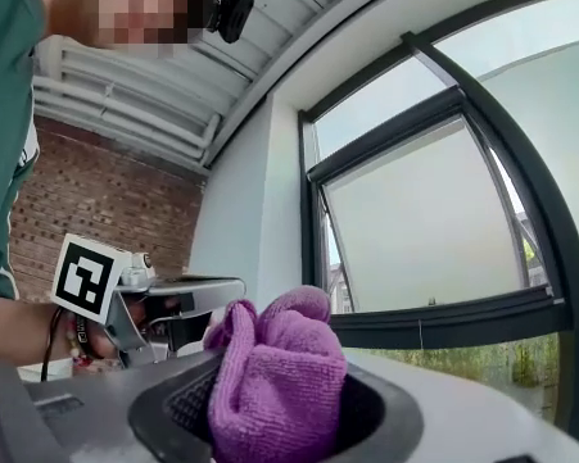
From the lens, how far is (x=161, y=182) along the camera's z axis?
1534mm

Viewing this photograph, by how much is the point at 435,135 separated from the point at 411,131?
114mm

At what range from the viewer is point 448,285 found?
0.619 meters

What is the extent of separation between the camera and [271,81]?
3.981 feet

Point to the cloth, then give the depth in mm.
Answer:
(276,408), 65 mm

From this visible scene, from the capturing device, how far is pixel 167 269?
1371 millimetres

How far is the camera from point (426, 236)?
70.6 cm

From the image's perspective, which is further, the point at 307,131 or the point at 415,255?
the point at 307,131

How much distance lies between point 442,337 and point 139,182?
2113 mm

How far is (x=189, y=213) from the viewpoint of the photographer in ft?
5.396

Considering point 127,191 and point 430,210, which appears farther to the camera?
point 127,191

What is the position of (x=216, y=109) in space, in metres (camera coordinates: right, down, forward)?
(-0.657, -1.133, 1.568)

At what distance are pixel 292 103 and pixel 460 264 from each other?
1418mm

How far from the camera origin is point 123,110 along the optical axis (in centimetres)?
109.3

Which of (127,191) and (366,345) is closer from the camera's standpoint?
(366,345)

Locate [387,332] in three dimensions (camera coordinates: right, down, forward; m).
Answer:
(0.322, 0.325, 0.548)

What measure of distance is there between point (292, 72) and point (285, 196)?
36.42 inches

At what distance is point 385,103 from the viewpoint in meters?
0.916
